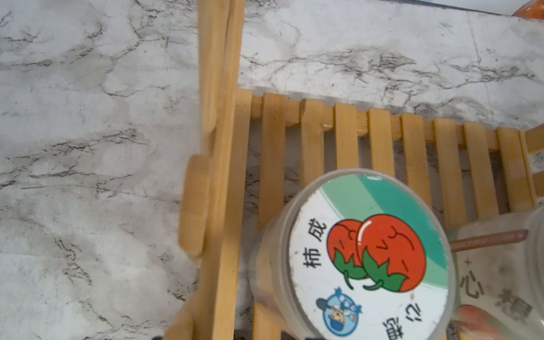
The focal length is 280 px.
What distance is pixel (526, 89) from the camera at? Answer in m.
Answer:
0.348
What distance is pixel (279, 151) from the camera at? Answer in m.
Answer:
0.240
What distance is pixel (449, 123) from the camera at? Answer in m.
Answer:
0.283
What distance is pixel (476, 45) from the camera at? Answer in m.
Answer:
0.350
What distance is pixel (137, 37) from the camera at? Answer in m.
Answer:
0.254
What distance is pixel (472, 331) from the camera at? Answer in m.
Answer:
0.197
